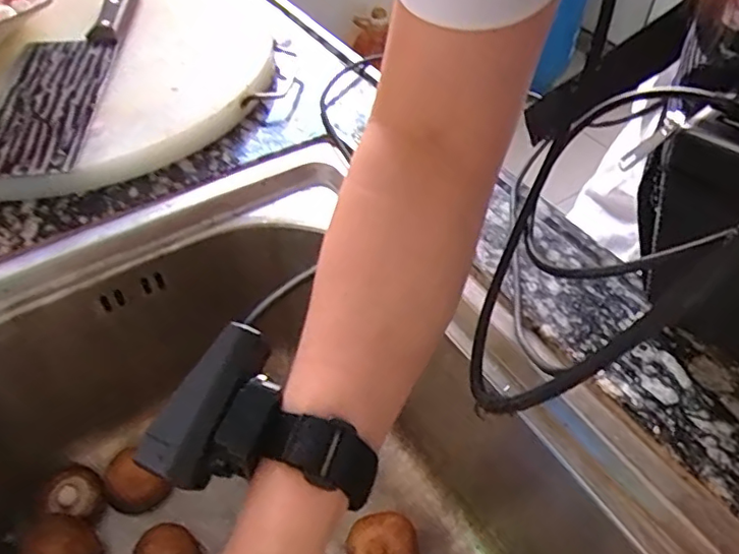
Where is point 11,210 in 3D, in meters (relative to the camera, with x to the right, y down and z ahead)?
(-0.256, -0.047, 0.420)

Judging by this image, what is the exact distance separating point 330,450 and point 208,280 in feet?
0.817

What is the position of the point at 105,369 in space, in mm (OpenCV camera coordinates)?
(-199, 70, 443)

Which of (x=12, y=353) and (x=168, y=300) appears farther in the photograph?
(x=168, y=300)

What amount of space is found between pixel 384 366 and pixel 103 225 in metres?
0.264

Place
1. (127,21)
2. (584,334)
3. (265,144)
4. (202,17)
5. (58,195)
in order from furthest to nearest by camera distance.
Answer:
(202,17), (127,21), (265,144), (58,195), (584,334)

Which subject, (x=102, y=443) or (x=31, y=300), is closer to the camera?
(x=31, y=300)

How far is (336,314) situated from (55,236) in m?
0.254

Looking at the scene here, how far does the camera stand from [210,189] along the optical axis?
1.460 ft

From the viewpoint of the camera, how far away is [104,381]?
17.58 inches

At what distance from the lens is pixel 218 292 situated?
1.514 ft

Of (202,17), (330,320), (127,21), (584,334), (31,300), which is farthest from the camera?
(202,17)

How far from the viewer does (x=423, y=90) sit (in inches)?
10.42

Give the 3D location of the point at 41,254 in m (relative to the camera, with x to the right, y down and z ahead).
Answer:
(-0.224, -0.015, 0.400)

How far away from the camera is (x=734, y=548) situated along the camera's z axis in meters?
0.276

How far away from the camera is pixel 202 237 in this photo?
437 mm

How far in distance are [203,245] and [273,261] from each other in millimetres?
56

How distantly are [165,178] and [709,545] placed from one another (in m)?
0.415

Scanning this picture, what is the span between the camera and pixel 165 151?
0.458 metres

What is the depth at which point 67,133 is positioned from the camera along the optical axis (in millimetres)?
437

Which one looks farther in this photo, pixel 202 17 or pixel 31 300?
pixel 202 17

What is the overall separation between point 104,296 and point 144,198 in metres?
0.077

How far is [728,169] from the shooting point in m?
0.328
